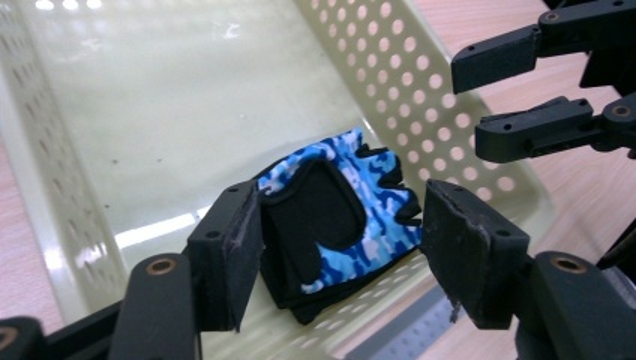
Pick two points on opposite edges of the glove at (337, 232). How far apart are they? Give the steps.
Real size ≈ 8.4 cm
Edges: (287, 156), (369, 280)
Apparent size = sqrt((369 - 287)^2 + (280 - 156)^2) = 149 px
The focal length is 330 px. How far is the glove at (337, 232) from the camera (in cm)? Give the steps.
Distance = focal length * real size / apparent size = 330 * 8.4 / 149 = 18.6 cm
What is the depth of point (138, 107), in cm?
19.7
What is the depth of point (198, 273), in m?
0.070
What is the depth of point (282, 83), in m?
0.247
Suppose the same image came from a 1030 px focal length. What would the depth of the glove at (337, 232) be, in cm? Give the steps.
Distance = focal length * real size / apparent size = 1030 * 8.4 / 149 = 58.1 cm
